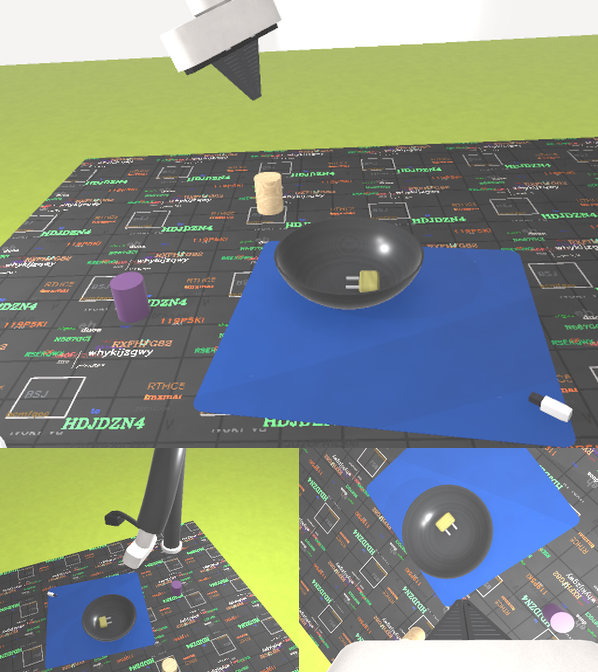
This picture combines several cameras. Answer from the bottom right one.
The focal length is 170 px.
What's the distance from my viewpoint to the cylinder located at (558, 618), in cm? 30.8cm
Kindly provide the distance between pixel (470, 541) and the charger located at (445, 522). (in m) 0.065m
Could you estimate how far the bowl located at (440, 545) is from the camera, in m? 0.388m
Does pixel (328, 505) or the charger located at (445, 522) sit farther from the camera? pixel (328, 505)
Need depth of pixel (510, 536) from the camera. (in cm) 35.9cm
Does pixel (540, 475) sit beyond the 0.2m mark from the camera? yes
